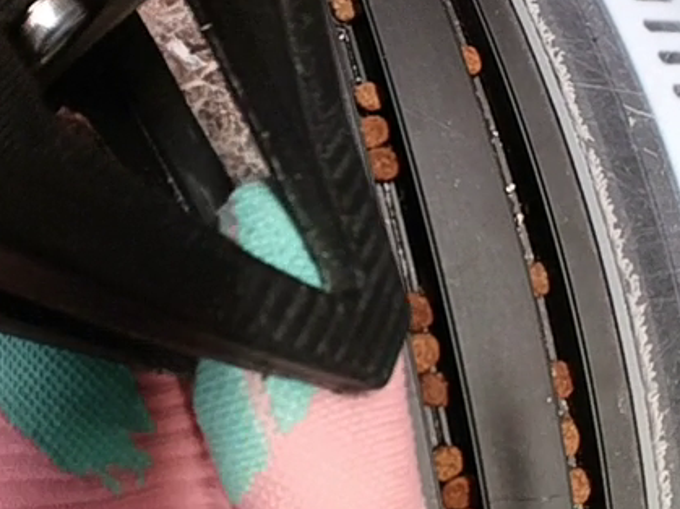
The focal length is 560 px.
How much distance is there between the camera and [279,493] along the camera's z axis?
7.1cm

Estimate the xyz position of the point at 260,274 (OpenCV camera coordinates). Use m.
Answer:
(-0.009, 0.002, 0.061)

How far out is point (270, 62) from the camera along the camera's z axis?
0.06m

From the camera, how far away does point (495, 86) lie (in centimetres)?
13.0

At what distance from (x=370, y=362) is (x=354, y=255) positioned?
1.5 centimetres

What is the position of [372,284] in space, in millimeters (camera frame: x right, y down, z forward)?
(4, 4, 73)

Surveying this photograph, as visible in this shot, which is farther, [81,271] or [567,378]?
[567,378]

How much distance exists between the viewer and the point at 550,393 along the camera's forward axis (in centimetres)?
11.3

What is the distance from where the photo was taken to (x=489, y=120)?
5.00 inches

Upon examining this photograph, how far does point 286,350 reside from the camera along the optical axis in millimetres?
65

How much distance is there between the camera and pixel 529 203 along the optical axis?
0.406ft

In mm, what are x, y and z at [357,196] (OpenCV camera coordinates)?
(2, -7, 70)

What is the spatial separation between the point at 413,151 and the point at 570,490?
8.3cm

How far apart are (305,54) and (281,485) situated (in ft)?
0.18

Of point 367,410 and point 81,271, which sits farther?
point 367,410

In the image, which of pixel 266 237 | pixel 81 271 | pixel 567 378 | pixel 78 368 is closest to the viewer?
pixel 81 271

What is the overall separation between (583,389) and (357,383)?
0.07 metres

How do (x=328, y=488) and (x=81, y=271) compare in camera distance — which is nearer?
(x=81, y=271)

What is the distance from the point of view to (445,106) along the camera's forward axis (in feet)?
0.41

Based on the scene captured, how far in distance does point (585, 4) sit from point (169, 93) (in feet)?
0.39

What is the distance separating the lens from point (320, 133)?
6.6cm

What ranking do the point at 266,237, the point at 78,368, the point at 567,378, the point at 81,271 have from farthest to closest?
the point at 567,378 > the point at 78,368 > the point at 266,237 > the point at 81,271

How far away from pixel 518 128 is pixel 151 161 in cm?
8.8
